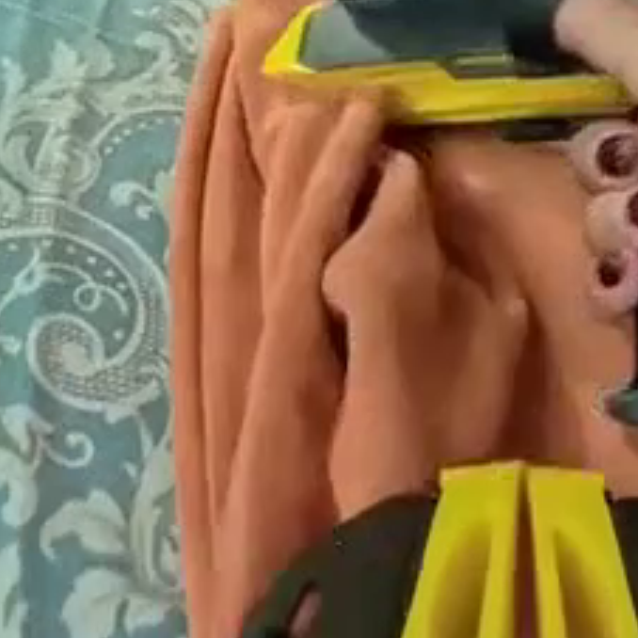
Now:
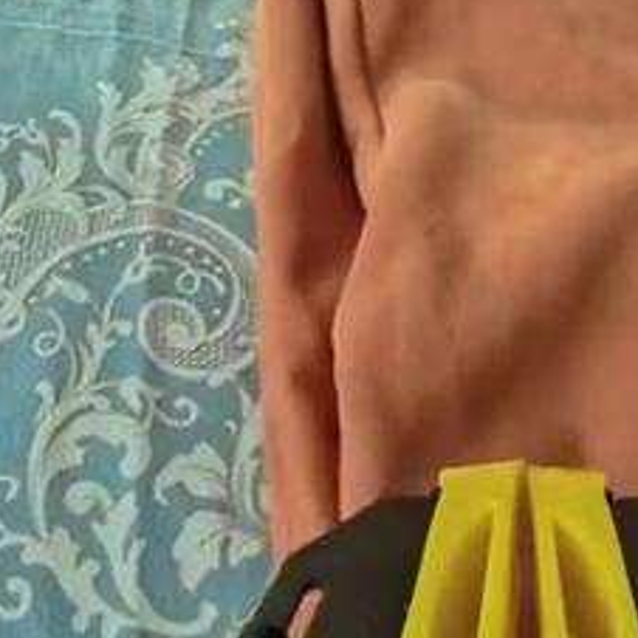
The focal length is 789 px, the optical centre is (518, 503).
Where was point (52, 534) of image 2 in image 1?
out of view
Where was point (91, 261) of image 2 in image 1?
out of view
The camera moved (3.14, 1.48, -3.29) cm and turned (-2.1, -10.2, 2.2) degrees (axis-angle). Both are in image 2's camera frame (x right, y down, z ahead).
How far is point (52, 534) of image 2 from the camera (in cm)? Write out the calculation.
Match in image 1: out of view, so can't triangulate
Depth: about 28.3 cm
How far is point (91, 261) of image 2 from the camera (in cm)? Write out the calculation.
Match in image 1: out of view, so can't triangulate
Depth: about 33.6 cm
